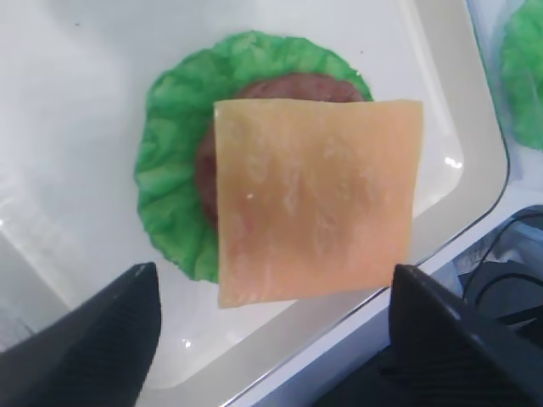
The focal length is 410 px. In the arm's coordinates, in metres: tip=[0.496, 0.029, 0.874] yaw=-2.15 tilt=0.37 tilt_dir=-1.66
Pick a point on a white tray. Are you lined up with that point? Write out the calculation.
White tray: at (81, 63)
Going straight down, the gripper lands at: (241, 240)
Error right in the image ≈ -0.053 m
Error up in the image ≈ 0.066 m
Image right, in the arm's axes = (cos(yaw), sin(yaw)) = (cos(-2.15), sin(-2.15)) = (-0.547, -0.837)
Image up, in the arm's axes = (-sin(yaw), cos(yaw)) = (0.837, -0.547)
Move = error right * image right + error up * image up = -0.053 * (-0.547, -0.837) + 0.066 * (0.837, -0.547) = (0.084, 0.008) m
Target = tip + move = (0.496, 0.029) + (0.084, 0.008) = (0.580, 0.037) m
Distance to move = sqrt(0.084^2 + 0.008^2) = 0.084 m
Lined up (within 0.02 m)? 0.084 >= 0.02, so no
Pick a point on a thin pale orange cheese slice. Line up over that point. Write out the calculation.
Thin pale orange cheese slice: at (317, 175)
Going straight down, the gripper lands at: (241, 240)
Error right in the image ≈ 0.027 m
Error up in the image ≈ 0.024 m
Image right, in the arm's axes = (cos(yaw), sin(yaw)) = (cos(-2.15), sin(-2.15)) = (-0.547, -0.837)
Image up, in the arm's axes = (-sin(yaw), cos(yaw)) = (0.837, -0.547)
Move = error right * image right + error up * image up = 0.027 * (-0.547, -0.837) + 0.024 * (0.837, -0.547) = (0.005, -0.036) m
Target = tip + move = (0.496, 0.029) + (0.005, -0.036) = (0.501, -0.007) m
Distance to move = sqrt(0.005^2 + (-0.036)^2) = 0.036 m
Lined up to begin with (within 0.02 m)? 0.036 >= 0.02, so no
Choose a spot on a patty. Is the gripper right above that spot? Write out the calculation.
Patty: at (302, 86)
Going straight down, the gripper lands at: (241, 240)
Error right in the image ≈ 0.028 m
Error up in the image ≈ 0.056 m
Image right, in the arm's axes = (cos(yaw), sin(yaw)) = (cos(-2.15), sin(-2.15)) = (-0.547, -0.837)
Image up, in the arm's axes = (-sin(yaw), cos(yaw)) = (0.837, -0.547)
Move = error right * image right + error up * image up = 0.028 * (-0.547, -0.837) + 0.056 * (0.837, -0.547) = (0.032, -0.054) m
Target = tip + move = (0.496, 0.029) + (0.032, -0.054) = (0.528, -0.025) m
Distance to move = sqrt(0.032^2 + (-0.054)^2) = 0.063 m
Lined up (within 0.02 m)? 0.063 >= 0.02, so no
